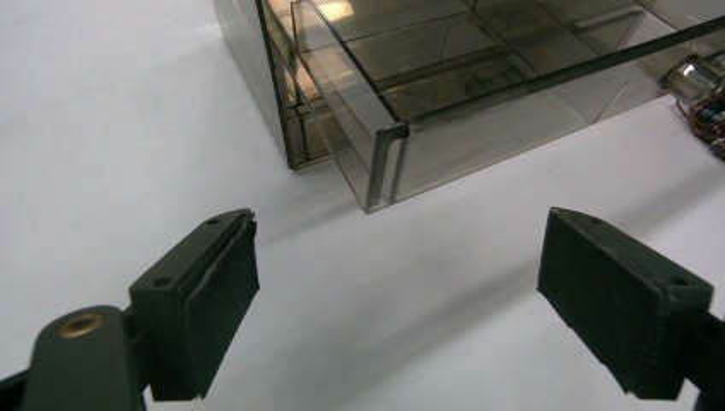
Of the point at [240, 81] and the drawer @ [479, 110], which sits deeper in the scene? the point at [240, 81]
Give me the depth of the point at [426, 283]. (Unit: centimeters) 15.8 cm
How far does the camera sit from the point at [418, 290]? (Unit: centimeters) 15.7 cm
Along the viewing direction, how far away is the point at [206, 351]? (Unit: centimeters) 7.0 cm
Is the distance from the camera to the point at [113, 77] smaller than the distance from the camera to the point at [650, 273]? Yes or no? no
